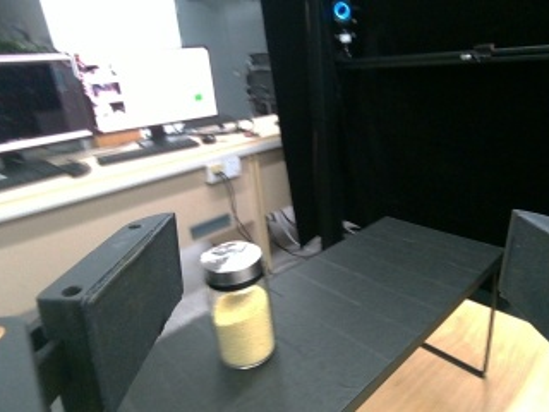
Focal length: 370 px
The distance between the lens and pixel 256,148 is 1.77 m.
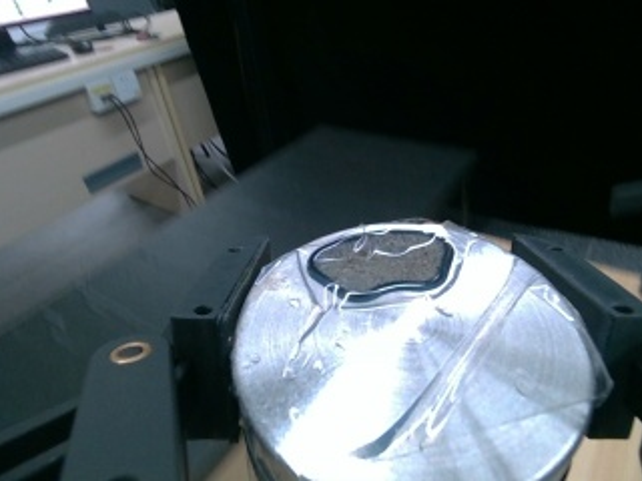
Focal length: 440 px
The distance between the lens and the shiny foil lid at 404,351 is 0.07 m.
